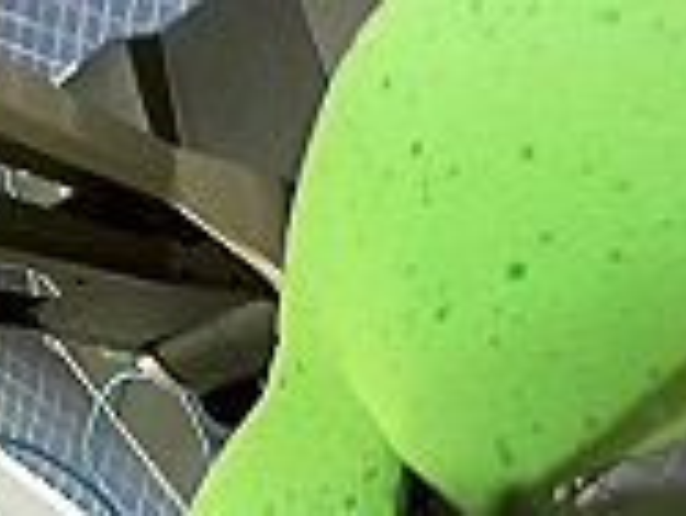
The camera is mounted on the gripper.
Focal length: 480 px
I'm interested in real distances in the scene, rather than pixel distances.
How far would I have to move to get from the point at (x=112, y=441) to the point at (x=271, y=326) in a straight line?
Roughly 851 millimeters.

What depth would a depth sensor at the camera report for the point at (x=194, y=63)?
Roughly 504 millimeters.

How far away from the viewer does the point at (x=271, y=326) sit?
Roughly 321 millimeters.

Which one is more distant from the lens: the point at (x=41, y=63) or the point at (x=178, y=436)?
The point at (x=41, y=63).

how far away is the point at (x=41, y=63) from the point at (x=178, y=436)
Roughly 812 millimeters.

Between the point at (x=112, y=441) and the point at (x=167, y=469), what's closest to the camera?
The point at (x=167, y=469).

